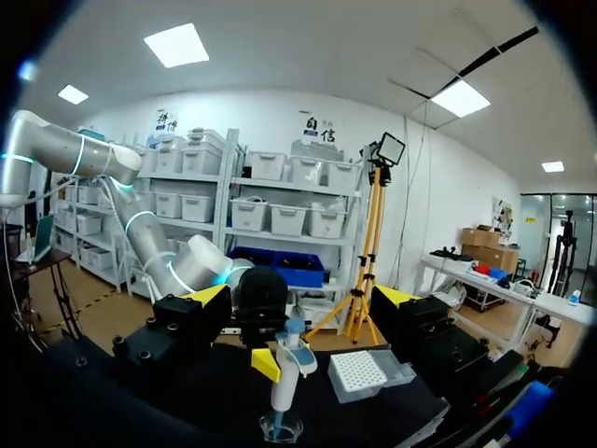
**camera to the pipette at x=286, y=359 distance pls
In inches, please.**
5.8 in

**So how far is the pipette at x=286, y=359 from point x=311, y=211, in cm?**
142.0 cm

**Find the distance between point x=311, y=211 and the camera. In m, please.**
1.552 m

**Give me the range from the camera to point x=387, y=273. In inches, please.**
89.7 in

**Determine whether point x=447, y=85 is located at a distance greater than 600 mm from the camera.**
yes

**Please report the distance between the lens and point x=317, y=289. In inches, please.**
63.2 in

